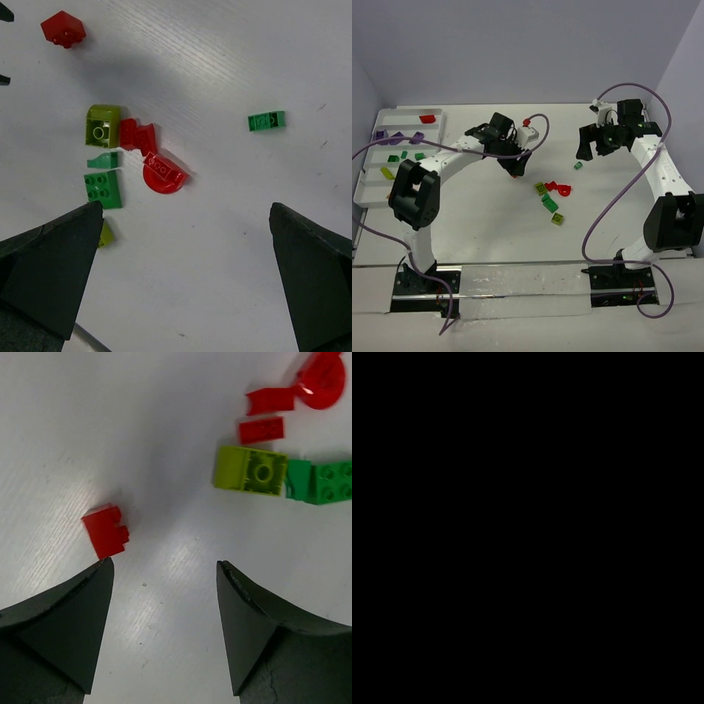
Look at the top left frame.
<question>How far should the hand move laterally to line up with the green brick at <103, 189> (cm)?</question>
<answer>left 10.0</answer>
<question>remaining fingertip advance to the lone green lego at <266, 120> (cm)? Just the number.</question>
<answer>13.8</answer>
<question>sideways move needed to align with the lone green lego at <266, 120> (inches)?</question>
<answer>right 2.9</answer>
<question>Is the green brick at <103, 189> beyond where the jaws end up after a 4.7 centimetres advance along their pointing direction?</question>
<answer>Yep</answer>
